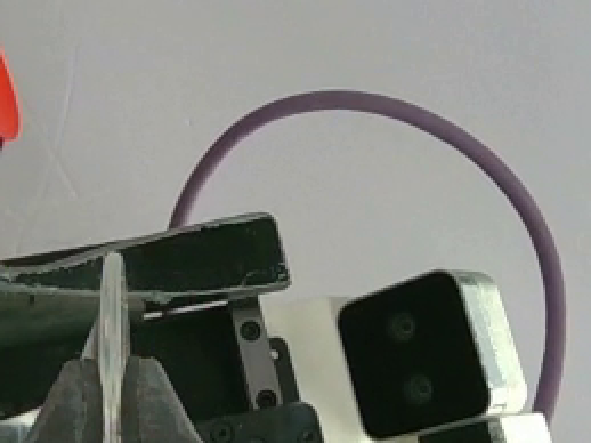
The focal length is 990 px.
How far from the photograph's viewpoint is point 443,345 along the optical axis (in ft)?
0.929

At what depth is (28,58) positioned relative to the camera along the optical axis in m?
0.885

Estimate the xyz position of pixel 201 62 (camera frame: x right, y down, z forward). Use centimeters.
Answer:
(-8.6, -14.0, 87.9)

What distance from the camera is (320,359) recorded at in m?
0.295

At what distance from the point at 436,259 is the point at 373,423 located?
23.26 inches

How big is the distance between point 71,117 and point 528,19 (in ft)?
1.312

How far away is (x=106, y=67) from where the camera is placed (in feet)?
2.897

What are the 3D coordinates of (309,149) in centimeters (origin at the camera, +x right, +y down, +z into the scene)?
(0.8, -6.2, 87.6)

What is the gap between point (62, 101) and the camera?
34.85 inches

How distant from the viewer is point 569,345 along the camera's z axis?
2.853ft

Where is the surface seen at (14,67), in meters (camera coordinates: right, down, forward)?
(-0.259, -0.142, 0.886)

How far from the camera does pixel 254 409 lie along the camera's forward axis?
0.264 metres

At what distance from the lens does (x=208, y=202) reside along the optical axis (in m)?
0.882

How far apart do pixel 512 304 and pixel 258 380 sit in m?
0.633

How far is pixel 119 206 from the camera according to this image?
2.906 feet

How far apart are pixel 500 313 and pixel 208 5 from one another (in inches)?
25.08
